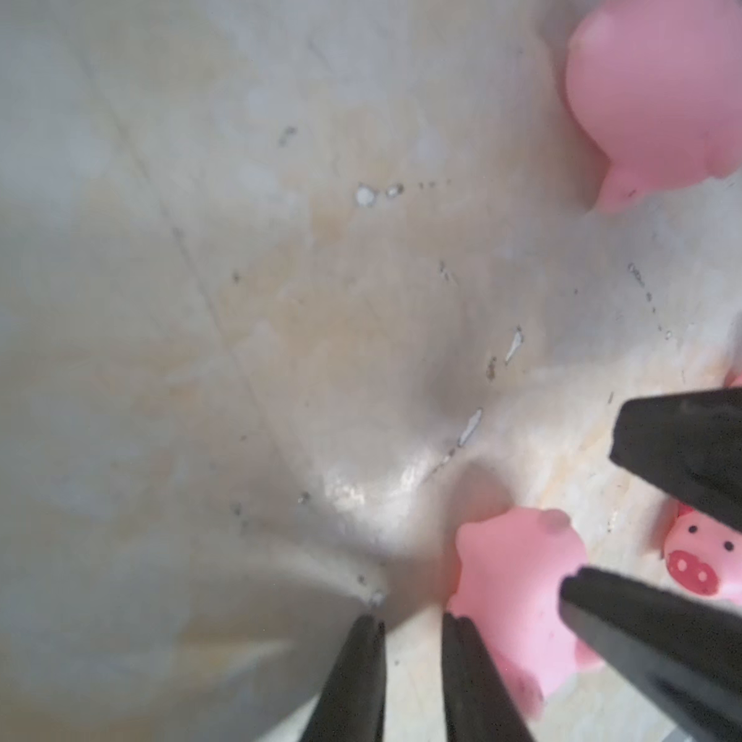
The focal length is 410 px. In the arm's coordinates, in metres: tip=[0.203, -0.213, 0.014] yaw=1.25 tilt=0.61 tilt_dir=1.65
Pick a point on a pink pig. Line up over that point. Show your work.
Pink pig: pixel (673, 75)
Where the gripper would land: (395, 619)
Offset right in the image ≈ 0.046 m
Offset up in the image ≈ 0.105 m
Image right, in the arm's axes = (cos(yaw), sin(yaw)) = (cos(1.25), sin(1.25)) = (0.315, 0.949)
Image up, in the arm's axes = (-sin(yaw), cos(yaw)) = (-0.949, 0.315)
Move = offset right · image right + offset up · image up = 0.046 · (0.315, 0.949) + 0.105 · (-0.949, 0.315) = (-0.085, 0.077) m
Goal = tip + move = (0.203, -0.213) + (-0.085, 0.077) = (0.118, -0.136) m
Length of the move = √((-0.085)² + 0.077²) = 0.115 m
Lined up before the move (within 0.02 m)? 0.115 ≥ 0.02, so no
